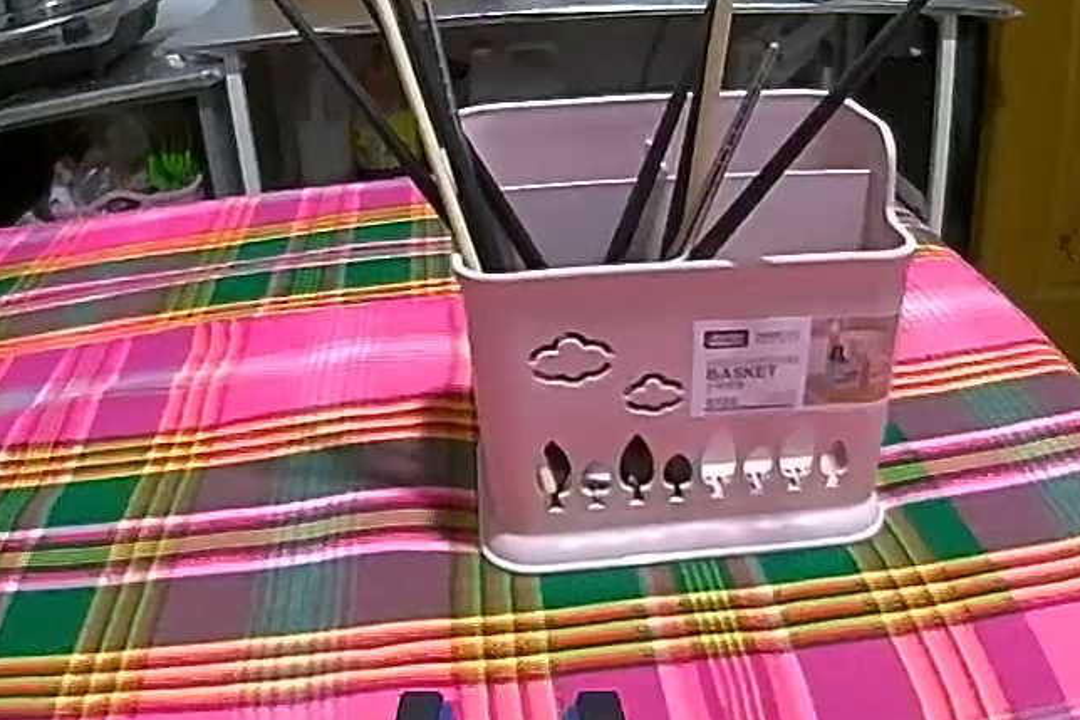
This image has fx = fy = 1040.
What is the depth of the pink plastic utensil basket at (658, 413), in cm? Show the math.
True size ~ 14.0 cm
Opposite edges: (468, 343), (901, 309)
Size in pixels = sqrt((901 - 468)**2 + (343 - 309)**2) = 434 px
Distance from the camera = focal length * true size / size in pixels = 1040 * 14.0 / 434 = 33.5 cm
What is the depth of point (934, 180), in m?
1.423
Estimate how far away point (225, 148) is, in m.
1.337
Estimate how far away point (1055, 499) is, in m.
0.360
